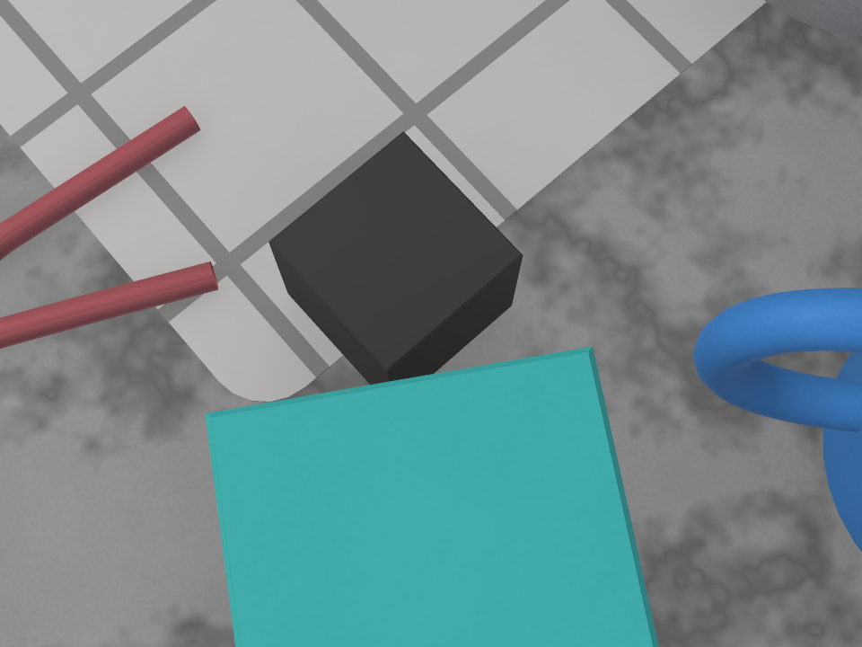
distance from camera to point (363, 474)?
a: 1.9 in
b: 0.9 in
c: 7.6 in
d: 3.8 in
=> c
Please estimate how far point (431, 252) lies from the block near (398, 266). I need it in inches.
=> 0.3 in
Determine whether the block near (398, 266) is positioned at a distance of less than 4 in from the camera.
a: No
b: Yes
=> a
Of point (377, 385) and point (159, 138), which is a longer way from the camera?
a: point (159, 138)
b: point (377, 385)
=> a
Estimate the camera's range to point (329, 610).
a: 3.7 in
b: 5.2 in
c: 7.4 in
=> c
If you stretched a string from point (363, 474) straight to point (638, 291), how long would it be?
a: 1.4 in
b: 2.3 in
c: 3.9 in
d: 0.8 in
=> c
